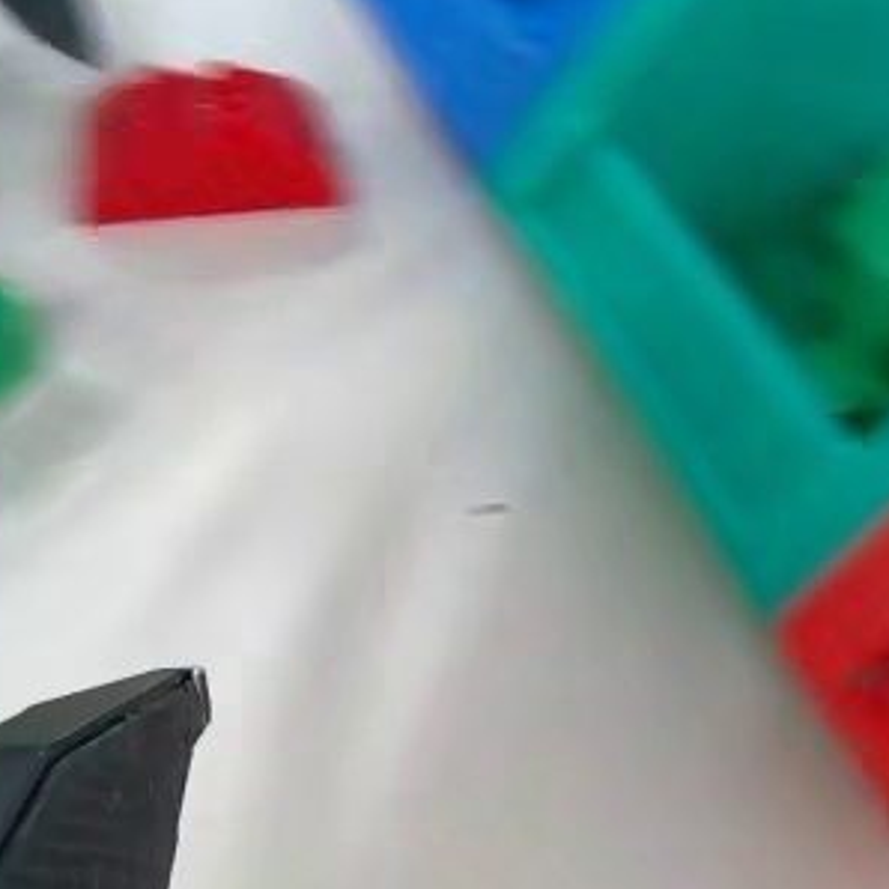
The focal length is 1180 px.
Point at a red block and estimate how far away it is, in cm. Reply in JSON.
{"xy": [222, 138], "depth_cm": 26.9}
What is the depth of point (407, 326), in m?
0.275
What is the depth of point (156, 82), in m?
0.271
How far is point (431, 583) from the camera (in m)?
0.231
